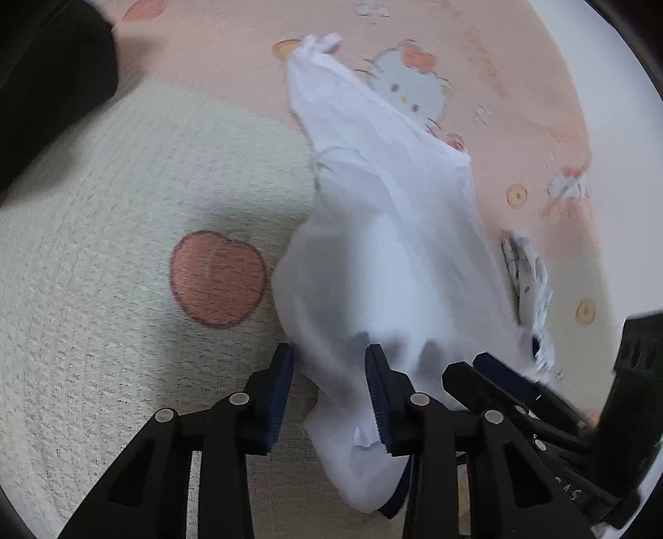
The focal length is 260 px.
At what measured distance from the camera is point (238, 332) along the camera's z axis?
0.130 metres

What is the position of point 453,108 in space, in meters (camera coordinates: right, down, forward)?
(0.230, -0.311, 0.345)

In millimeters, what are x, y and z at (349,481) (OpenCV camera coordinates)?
(14, 124, 120)

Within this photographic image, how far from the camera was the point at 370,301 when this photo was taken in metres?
0.126

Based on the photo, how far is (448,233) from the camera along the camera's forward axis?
0.291 metres

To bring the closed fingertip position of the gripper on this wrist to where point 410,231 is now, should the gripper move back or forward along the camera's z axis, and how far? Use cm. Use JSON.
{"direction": "forward", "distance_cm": 11.4}

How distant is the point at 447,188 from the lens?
33.0cm

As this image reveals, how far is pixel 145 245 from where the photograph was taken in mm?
112

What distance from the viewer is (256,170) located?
16.6cm

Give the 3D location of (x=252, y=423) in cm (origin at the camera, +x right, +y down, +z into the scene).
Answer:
(-2.5, 4.7, 7.1)

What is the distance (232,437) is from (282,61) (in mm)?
361

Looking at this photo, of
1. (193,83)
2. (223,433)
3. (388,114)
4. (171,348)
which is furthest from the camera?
(388,114)

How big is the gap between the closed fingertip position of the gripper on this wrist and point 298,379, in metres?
0.031

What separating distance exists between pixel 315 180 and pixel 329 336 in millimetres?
127

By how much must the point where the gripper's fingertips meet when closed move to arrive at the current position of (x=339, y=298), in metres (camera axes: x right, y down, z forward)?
(0.006, -0.025, -0.002)

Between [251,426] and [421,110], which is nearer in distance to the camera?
[251,426]

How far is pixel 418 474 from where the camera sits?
47 millimetres

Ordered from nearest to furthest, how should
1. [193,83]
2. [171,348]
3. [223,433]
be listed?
[223,433] → [171,348] → [193,83]

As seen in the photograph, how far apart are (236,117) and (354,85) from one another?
8.05 inches

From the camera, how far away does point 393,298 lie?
0.135 m

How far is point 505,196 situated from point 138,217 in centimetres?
63.0

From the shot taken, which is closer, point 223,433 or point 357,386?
point 223,433

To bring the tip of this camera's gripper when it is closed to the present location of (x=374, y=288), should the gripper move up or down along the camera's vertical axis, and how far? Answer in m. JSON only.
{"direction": "up", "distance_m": 0.030}

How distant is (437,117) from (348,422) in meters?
0.475

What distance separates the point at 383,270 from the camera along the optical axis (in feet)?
0.436

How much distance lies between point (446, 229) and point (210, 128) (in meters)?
0.279

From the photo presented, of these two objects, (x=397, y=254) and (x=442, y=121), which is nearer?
(x=397, y=254)
